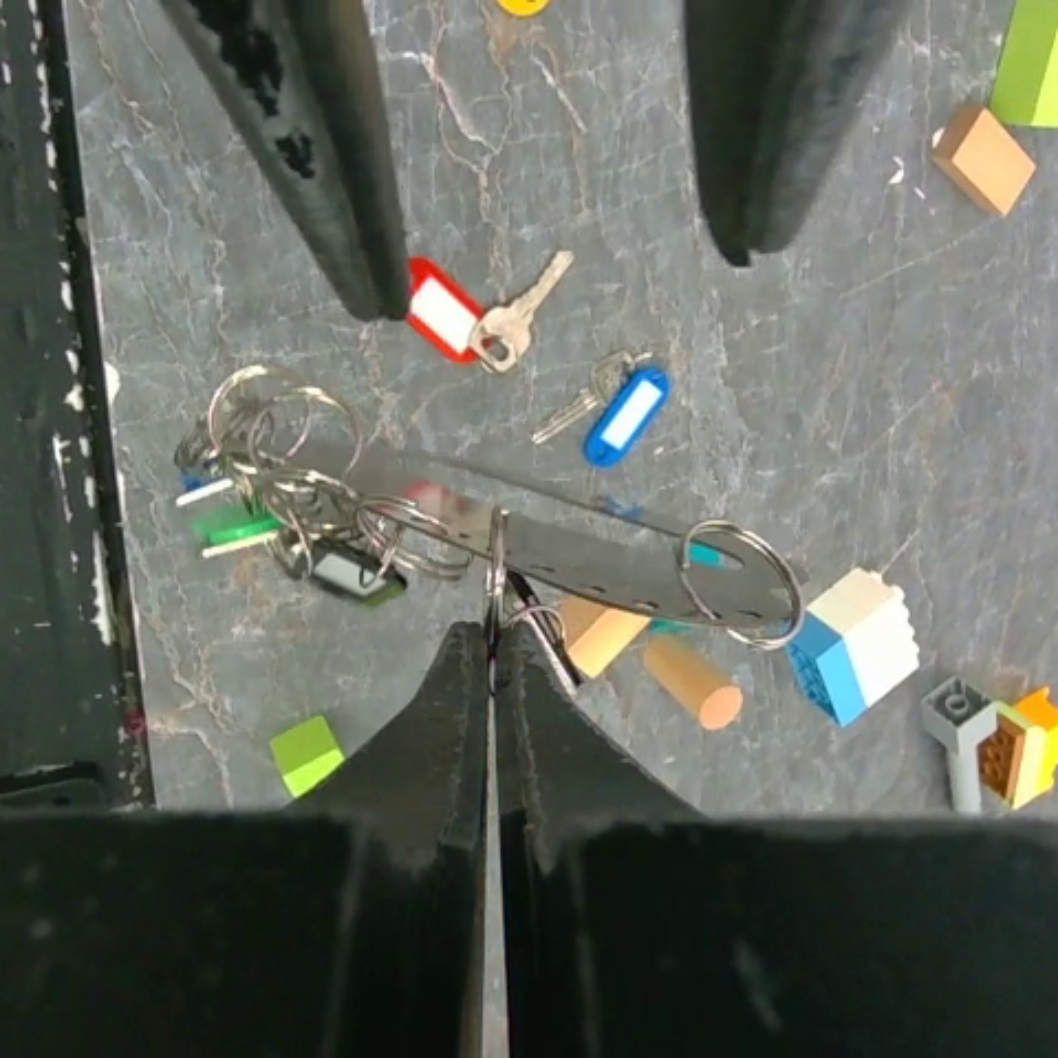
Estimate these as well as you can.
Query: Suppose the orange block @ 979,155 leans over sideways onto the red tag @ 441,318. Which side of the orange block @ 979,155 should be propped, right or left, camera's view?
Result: left
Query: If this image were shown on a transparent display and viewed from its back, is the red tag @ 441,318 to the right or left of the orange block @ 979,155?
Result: right
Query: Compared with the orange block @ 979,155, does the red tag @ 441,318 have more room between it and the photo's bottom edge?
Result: no
